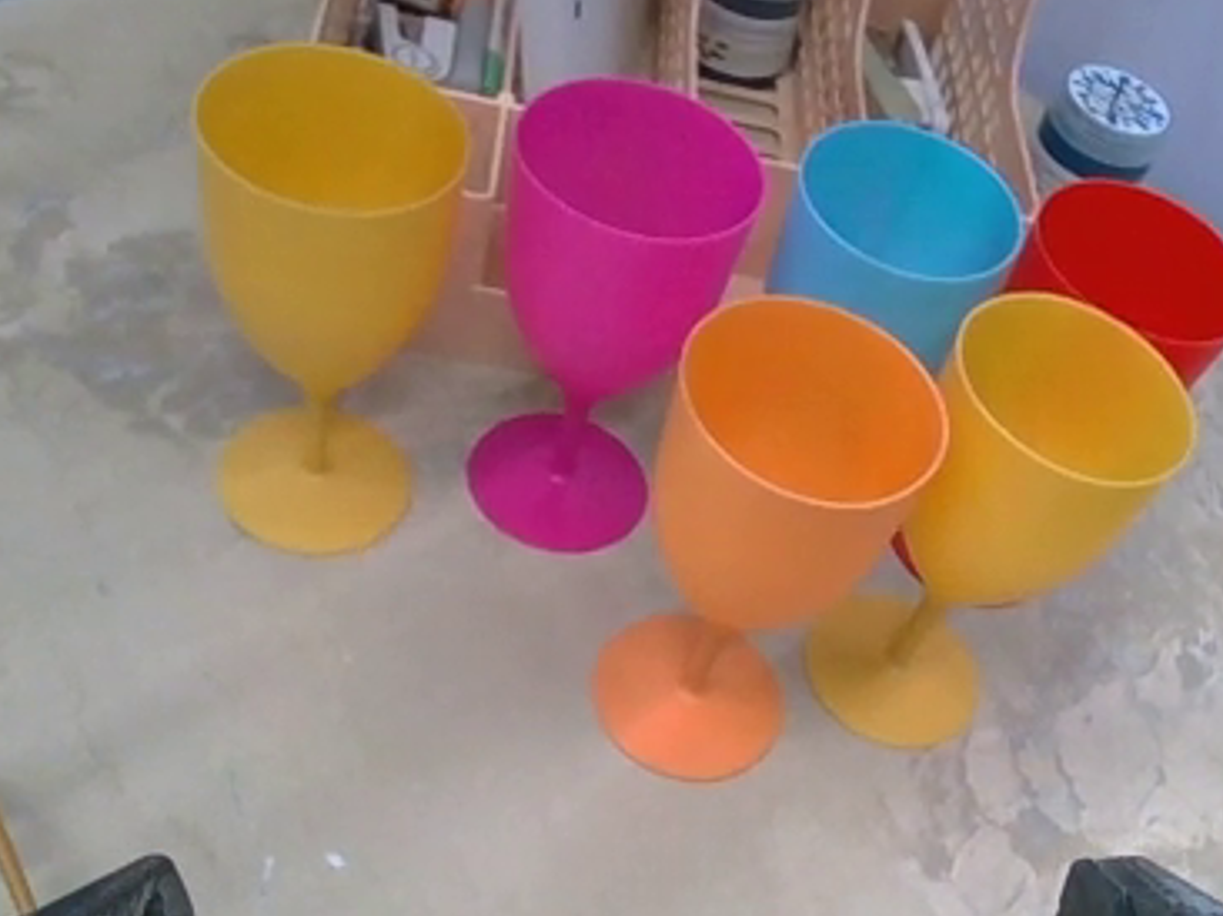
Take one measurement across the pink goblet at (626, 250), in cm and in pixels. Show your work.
Actual size ≈ 18.2 cm
Edges: (587, 548), (648, 84)
Size in pixels = sqrt((648 - 587)^2 + (548 - 84)^2) = 468 px
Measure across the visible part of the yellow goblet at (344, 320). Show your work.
Actual size ≈ 18.2 cm
Edges: (325, 45), (360, 545)
Size in pixels = sqrt((360 - 325)^2 + (545 - 45)^2) = 501 px
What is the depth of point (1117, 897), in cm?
14.0
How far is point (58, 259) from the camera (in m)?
0.600
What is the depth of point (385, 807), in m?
0.495
